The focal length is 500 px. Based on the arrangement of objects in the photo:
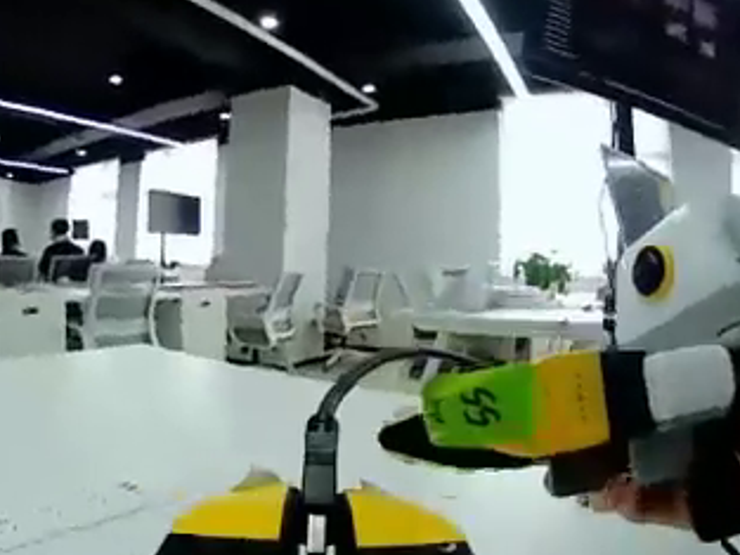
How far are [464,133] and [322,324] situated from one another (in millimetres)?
2351

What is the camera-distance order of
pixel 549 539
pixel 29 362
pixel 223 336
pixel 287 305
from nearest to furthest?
pixel 549 539
pixel 29 362
pixel 223 336
pixel 287 305

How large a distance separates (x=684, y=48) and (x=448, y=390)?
874mm

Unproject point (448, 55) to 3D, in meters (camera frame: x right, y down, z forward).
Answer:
(0.732, -1.938, 4.074)

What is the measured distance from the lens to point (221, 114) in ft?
16.805

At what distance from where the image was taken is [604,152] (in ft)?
2.203

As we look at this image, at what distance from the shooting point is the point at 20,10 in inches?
104.10

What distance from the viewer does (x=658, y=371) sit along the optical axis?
5.25 inches

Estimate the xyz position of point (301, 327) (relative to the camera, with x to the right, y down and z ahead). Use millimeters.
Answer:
(-583, 429, 4260)

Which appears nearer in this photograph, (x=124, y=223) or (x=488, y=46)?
(x=488, y=46)

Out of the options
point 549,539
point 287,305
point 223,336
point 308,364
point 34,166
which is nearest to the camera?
point 549,539

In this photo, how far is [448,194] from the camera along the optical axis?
4.893m

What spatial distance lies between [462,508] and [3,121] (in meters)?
6.373

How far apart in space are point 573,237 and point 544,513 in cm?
424.8

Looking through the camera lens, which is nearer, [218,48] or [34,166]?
[218,48]

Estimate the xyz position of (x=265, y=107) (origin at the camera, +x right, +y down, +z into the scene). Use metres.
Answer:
(-0.913, -1.525, 4.226)

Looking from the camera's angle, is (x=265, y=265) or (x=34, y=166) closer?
(x=265, y=265)

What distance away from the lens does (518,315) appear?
6.737 feet

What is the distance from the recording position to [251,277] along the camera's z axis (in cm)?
422.6

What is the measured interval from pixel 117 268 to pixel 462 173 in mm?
3497

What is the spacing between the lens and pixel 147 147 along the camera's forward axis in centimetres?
541.6

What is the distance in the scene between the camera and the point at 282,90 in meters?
4.146

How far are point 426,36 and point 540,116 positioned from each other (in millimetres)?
1389
